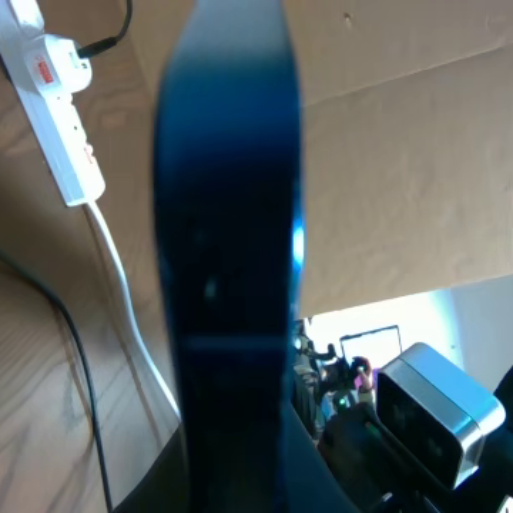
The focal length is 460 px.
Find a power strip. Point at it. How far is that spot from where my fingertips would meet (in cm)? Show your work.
Where the fingertips would meet: at (244, 420), depth ≈ 9.5 cm
Power strip: at (50, 73), depth ≈ 39.4 cm
Ahead = object depth − fingertip depth = 39.4 − 9.5 = 29.9 cm
Right of the fingertips ≈ -16.9 cm
Down from the fingertips ≈ -19.1 cm
Straight-line distance = √(ahead² + right² + down²) = √(29.9² + (-16.9)² + (-19.1)²) = 39.3 cm
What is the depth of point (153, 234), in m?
0.675
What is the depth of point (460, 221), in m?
0.873
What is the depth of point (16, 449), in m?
0.317
